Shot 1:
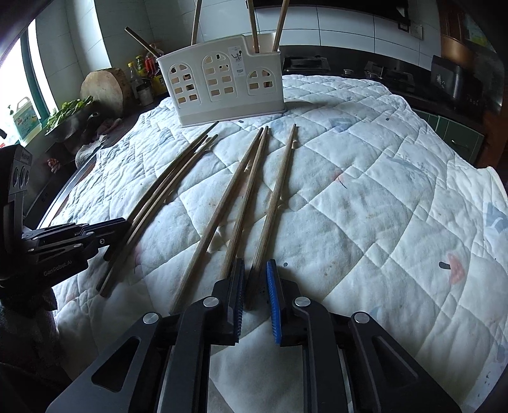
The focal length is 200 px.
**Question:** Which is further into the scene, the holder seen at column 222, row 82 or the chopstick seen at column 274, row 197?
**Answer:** holder

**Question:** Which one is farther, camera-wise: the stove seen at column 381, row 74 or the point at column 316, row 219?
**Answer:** stove seen at column 381, row 74

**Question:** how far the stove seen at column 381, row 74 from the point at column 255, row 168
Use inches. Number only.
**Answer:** 34.3

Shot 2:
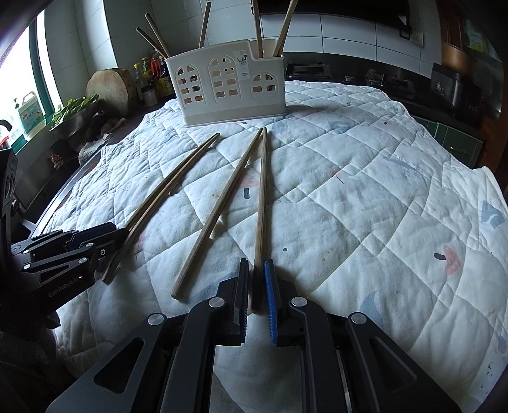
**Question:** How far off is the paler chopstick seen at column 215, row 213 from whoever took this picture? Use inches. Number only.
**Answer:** 6.3

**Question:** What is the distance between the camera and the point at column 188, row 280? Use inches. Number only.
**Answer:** 5.0

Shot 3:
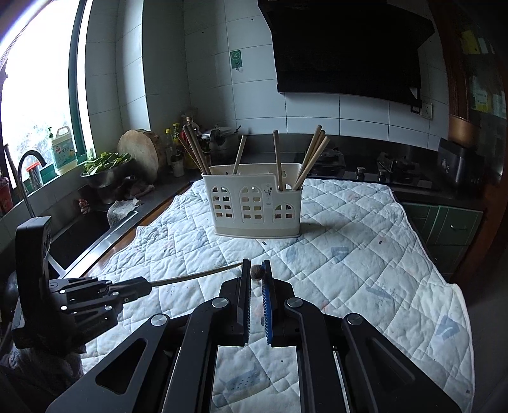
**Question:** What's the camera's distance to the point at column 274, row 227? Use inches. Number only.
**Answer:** 15.8

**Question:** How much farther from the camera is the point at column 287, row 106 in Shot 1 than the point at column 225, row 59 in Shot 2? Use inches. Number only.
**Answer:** 3.1

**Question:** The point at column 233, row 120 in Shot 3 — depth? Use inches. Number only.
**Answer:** 46.2

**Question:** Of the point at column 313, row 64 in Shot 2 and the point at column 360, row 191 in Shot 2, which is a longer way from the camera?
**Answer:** point at column 313, row 64 in Shot 2

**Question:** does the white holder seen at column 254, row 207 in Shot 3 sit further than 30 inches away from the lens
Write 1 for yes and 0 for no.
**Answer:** 0

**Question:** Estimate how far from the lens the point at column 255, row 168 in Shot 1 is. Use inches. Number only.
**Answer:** 7.5

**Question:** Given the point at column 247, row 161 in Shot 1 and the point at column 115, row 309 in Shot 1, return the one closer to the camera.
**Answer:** point at column 115, row 309 in Shot 1

